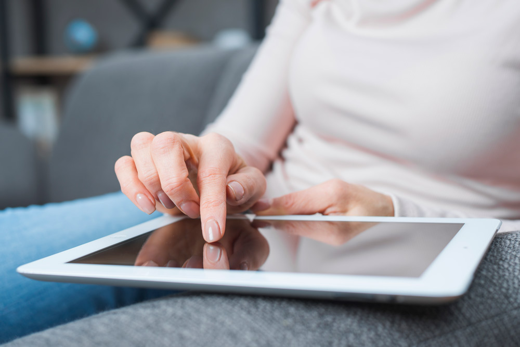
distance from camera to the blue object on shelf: 173.6cm
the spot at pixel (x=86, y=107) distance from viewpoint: 95.1cm
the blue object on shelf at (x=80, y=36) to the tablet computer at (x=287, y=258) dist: 154.3cm
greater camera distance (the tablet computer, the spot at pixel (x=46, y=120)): The spot at pixel (x=46, y=120)
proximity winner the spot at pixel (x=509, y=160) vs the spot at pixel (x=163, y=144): The spot at pixel (x=163, y=144)
